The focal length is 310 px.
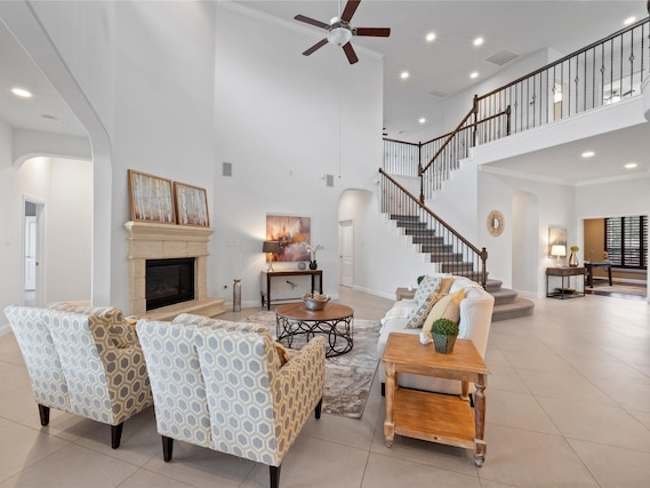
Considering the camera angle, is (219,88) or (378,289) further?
(378,289)

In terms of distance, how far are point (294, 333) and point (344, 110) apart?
19.2ft

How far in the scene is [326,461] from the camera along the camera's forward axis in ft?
6.62

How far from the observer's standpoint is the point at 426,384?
8.80 ft

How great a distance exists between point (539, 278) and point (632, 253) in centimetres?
648

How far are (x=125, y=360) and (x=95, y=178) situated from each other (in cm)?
284

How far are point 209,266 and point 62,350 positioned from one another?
13.8ft

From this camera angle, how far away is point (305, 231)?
23.8ft

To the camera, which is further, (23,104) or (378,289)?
(378,289)

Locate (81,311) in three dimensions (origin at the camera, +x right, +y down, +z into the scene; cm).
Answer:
(-177, 49, 218)

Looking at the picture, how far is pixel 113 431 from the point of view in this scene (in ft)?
6.70

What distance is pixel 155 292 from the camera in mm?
4819

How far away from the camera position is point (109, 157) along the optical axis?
3803 mm

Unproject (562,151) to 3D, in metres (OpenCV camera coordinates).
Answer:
(4.31, -1.69, 5.89)

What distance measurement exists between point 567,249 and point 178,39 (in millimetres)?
10091

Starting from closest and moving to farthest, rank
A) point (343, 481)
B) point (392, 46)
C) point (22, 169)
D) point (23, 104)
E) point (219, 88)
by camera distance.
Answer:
point (343, 481) < point (23, 104) < point (22, 169) < point (219, 88) < point (392, 46)

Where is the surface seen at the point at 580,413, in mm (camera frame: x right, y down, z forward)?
(2116, 1405, 2694)

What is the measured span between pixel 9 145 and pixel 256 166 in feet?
12.9

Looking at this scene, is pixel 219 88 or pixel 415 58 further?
pixel 415 58

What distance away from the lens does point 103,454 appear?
6.54 feet

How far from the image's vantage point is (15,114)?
4094 millimetres

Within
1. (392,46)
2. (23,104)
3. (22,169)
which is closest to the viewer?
(23,104)

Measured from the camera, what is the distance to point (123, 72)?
3.96 m
